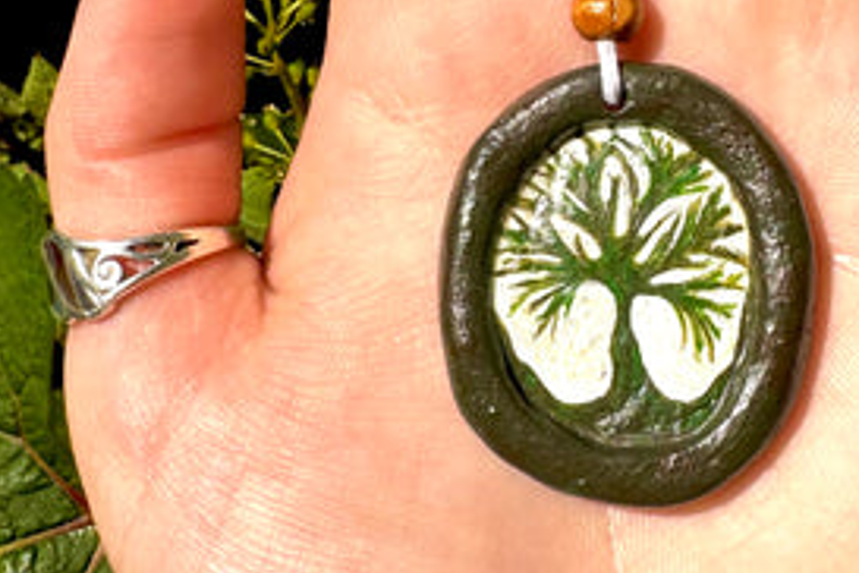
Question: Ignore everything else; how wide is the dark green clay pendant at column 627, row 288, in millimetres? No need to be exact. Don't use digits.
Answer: thirty-six millimetres

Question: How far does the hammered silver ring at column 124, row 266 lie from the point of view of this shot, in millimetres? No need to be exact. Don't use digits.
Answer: two hundred fifty-one millimetres

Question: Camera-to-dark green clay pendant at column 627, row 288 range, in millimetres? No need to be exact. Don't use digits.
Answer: two hundred sixty millimetres

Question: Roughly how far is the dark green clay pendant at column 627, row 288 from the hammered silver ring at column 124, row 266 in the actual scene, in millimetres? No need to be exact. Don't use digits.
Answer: fifty millimetres

